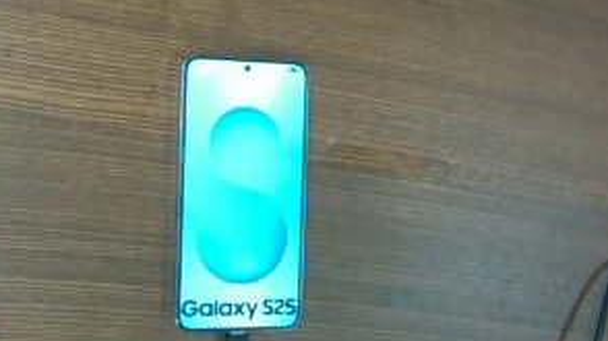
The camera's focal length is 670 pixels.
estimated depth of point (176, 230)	35.1 cm
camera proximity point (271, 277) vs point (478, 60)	point (271, 277)
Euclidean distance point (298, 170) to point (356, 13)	9.7 cm
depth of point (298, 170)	37.0 cm
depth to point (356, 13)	39.1 cm
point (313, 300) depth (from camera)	38.4 cm
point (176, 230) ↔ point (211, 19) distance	11.4 cm
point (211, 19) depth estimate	35.7 cm
